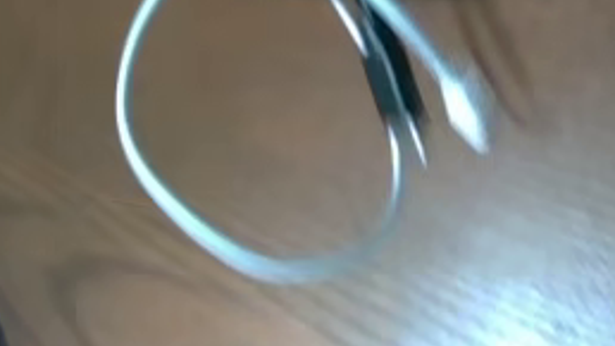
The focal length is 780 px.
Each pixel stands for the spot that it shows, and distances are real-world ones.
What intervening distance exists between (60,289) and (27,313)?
30 mm

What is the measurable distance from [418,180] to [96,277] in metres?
0.186

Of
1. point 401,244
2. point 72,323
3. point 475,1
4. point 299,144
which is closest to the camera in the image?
point 475,1

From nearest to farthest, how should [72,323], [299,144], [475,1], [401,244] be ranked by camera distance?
[475,1] → [401,244] → [299,144] → [72,323]

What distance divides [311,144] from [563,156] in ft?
0.350

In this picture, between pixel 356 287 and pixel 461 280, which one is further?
pixel 356 287

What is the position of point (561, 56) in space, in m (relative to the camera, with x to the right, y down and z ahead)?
(0.090, -0.041, 0.265)

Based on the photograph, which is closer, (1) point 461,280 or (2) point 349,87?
(1) point 461,280

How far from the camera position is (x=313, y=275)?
0.330 m

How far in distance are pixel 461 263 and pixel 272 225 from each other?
8.8cm

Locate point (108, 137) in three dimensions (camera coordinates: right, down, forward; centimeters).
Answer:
(-9.8, -1.9, 39.4)

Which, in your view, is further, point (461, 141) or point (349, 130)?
point (349, 130)

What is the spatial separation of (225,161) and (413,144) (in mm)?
94

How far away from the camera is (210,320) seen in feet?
1.194

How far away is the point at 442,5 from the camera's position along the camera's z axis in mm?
289

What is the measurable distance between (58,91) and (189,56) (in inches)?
3.60

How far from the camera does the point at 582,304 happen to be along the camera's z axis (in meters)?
0.268

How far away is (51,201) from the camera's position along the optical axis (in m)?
0.420

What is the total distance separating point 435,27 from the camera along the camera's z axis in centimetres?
29.1

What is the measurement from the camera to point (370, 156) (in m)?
0.311

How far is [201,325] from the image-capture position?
1.204 ft

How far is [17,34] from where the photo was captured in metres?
0.428

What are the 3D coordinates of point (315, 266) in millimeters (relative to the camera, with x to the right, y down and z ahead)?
(4, 38, 330)
